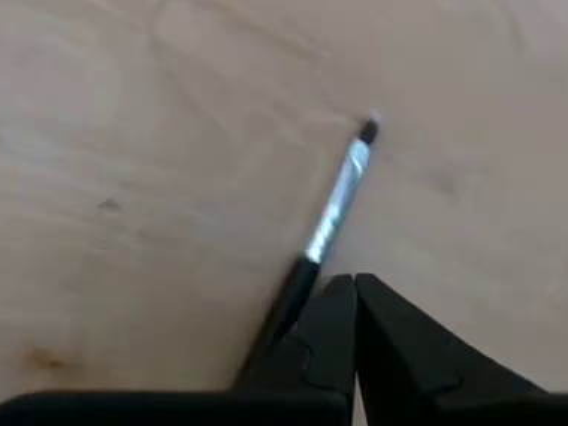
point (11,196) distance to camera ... 95 mm
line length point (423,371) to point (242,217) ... 55 mm
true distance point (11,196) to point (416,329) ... 79 mm
